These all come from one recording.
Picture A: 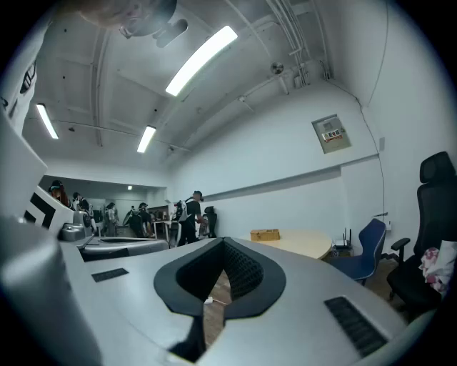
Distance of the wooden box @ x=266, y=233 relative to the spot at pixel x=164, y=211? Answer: About 12.8 feet, straight-line.
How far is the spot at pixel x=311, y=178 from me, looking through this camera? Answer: Its depth is about 4.6 feet.
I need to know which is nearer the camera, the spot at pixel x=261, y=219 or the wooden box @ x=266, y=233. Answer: Should be the wooden box @ x=266, y=233.
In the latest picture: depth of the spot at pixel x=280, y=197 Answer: Somewhere near 5.5 feet.
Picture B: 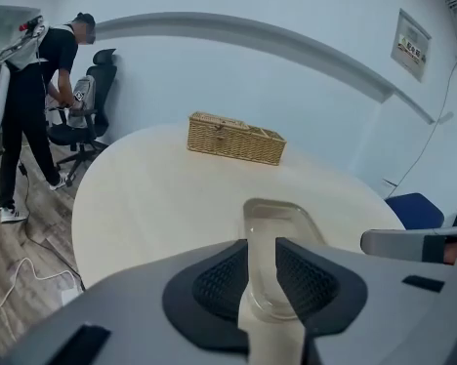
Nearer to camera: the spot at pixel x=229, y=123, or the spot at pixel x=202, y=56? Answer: The spot at pixel x=229, y=123 is nearer the lens.
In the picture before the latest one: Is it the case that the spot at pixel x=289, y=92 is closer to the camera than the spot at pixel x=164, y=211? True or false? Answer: true
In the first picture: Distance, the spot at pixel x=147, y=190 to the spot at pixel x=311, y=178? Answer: I'd say 21.0 feet.
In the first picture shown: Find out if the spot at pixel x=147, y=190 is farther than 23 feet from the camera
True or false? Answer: false
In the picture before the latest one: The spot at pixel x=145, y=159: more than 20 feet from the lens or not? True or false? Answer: false
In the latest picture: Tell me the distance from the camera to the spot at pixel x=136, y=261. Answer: The spot at pixel x=136, y=261 sits about 0.5 feet away.
